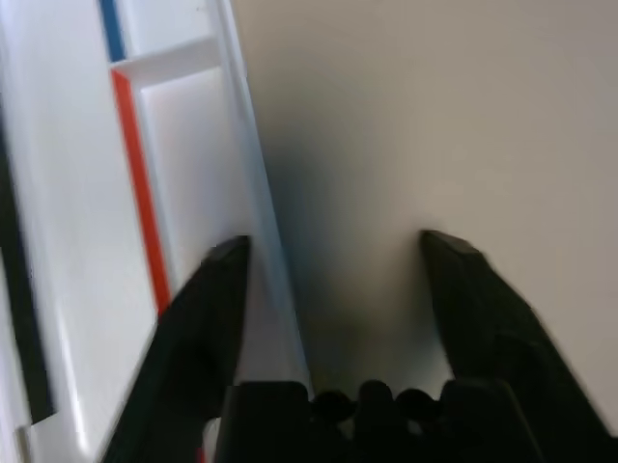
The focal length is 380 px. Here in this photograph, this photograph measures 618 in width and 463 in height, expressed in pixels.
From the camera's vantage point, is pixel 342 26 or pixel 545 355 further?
pixel 342 26

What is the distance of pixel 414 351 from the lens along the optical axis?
0.12 m

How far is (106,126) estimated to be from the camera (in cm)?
12.9

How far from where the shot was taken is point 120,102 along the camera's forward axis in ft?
0.42

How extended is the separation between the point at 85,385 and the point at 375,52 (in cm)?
14.5

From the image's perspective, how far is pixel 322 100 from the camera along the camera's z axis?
0.402 feet

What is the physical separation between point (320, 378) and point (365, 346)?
0.70 inches

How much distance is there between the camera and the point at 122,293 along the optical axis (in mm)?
127

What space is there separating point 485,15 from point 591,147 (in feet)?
0.17

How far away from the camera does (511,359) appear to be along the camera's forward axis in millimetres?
72

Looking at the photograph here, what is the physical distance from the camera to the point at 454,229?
11.7cm

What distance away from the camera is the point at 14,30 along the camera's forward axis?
0.435ft

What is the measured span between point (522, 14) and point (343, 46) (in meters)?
0.06

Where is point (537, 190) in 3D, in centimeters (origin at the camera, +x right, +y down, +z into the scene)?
(7.0, -1.3, 11.6)

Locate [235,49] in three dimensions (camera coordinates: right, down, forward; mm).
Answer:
(-25, -61, 126)

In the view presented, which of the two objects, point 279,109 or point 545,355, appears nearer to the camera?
point 545,355

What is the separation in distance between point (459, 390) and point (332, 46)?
0.11 metres

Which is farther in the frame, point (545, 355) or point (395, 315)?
point (395, 315)

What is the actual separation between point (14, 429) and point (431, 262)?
5.48 inches

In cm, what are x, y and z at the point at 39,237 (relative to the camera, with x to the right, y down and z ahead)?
(-9.3, 0.2, 13.0)

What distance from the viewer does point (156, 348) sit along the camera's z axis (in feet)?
0.24
